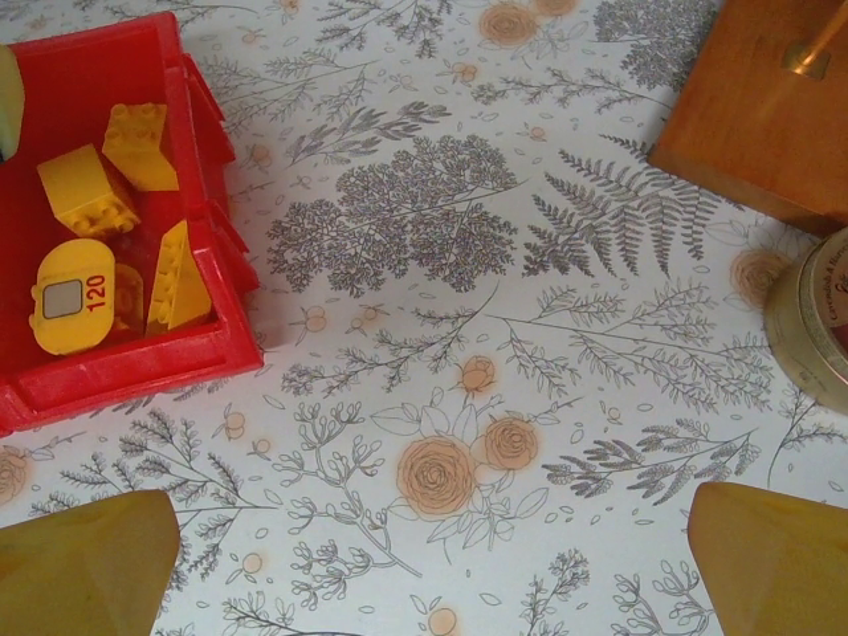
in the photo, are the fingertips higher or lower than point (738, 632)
The fingertips are higher in the photo.

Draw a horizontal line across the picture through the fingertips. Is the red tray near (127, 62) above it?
Yes.

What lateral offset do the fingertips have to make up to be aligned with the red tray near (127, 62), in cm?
Around 15.7 cm to the left.

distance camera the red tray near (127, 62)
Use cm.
26.9 cm from the camera.

